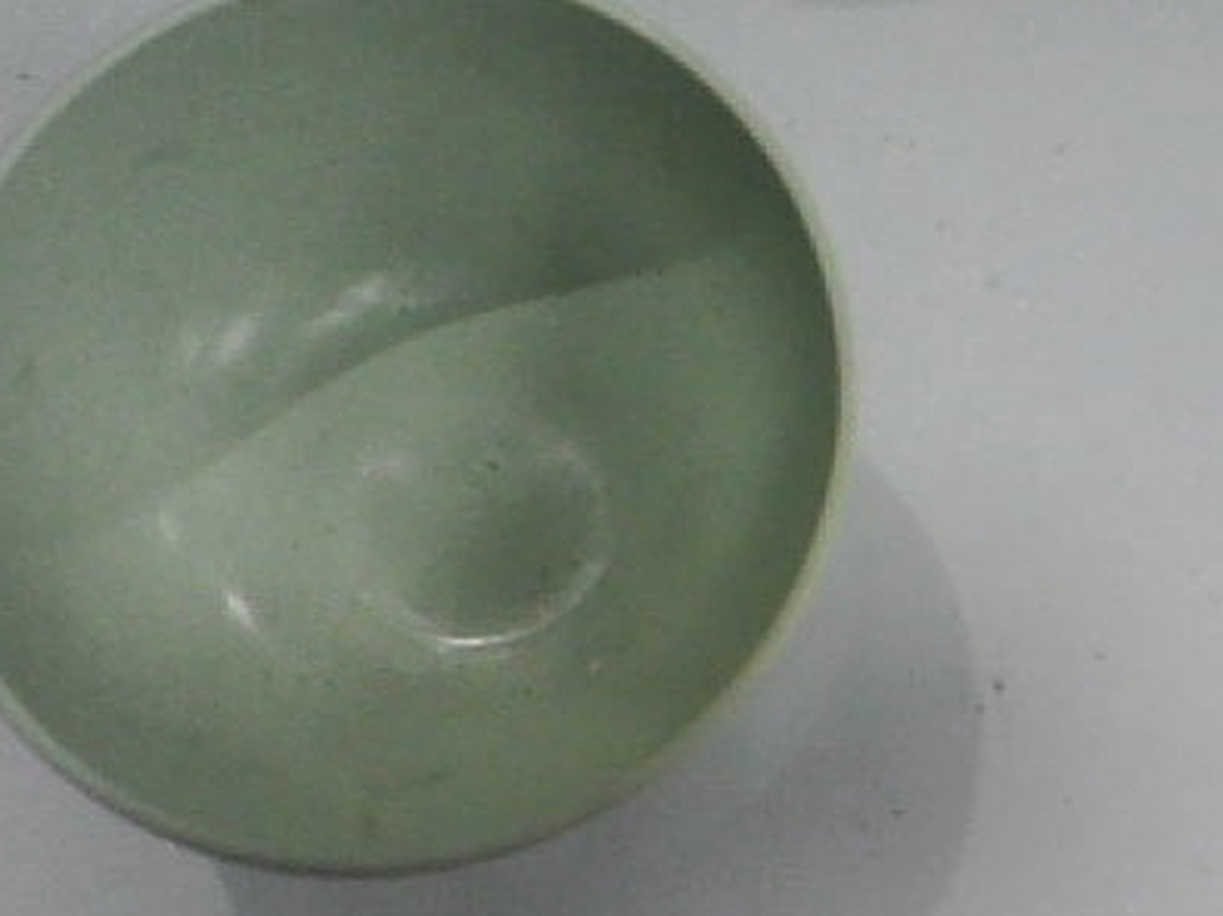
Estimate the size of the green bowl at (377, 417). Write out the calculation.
True size ~ 13.7 cm
Edge pixels: (59, 767), (690, 70)
Apparent size = sqrt((690 - 59)**2 + (767 - 70)**2) = 940 px
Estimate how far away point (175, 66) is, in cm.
24.2
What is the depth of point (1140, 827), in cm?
27.3
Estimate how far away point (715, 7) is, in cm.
30.3
